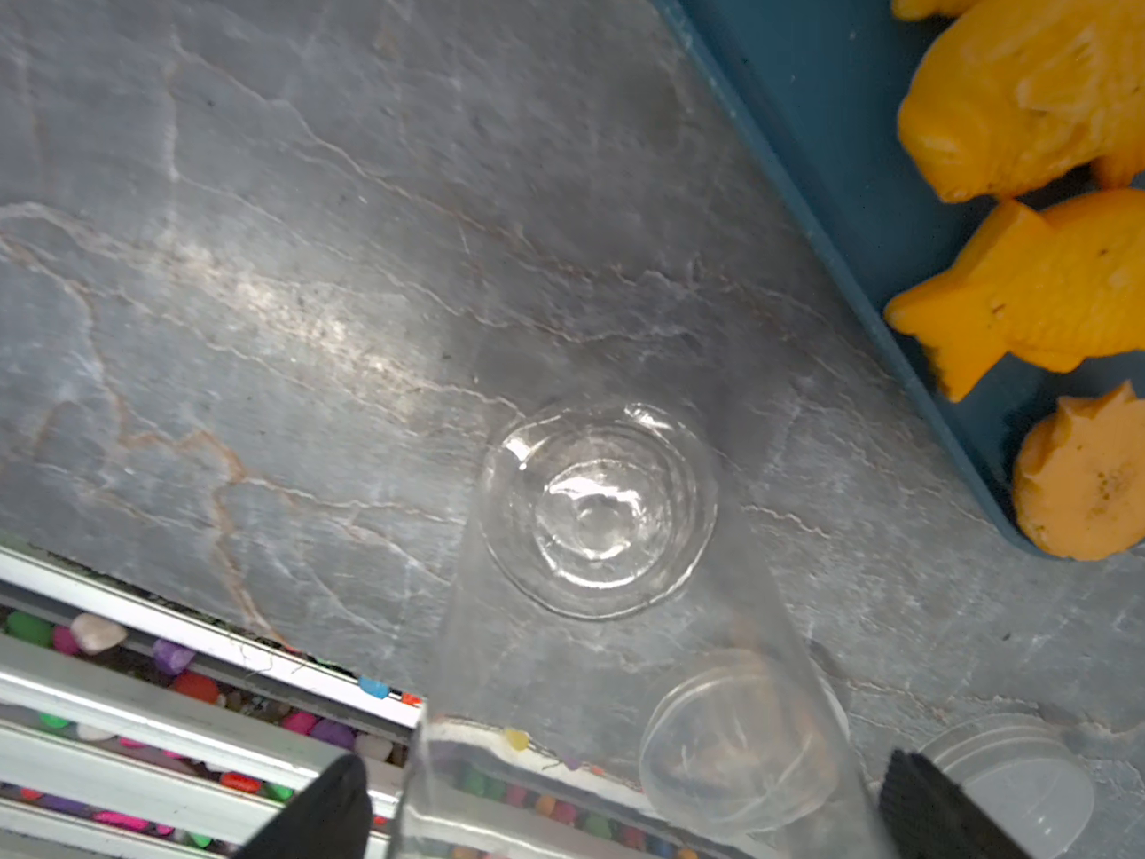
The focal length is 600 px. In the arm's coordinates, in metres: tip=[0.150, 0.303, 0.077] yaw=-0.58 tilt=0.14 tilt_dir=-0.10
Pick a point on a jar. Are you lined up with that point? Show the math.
Jar: pixel (600, 507)
Going straight down, the gripper lands at: (598, 556)
Offset right in the image ≈ 0.001 m
Offset up in the image ≈ 0.013 m
Image right, in the arm's axes = (cos(yaw), sin(yaw)) = (cos(-0.58), sin(-0.58)) = (0.836, -0.548)
Image up, in the arm's axes = (-sin(yaw), cos(yaw)) = (0.548, 0.836)
Move = offset right × image right + offset up × image up = 0.001 × (0.836, -0.548) + 0.013 × (0.548, 0.836) = (0.008, 0.010) m
New position = tip + move = (0.150, 0.303) + (0.008, 0.010) = (0.158, 0.313) m
Distance to move = √(0.008² + 0.010²) = 0.013 m
Lined up (within 0.02 m)? 0.013 < 0.02, so yes
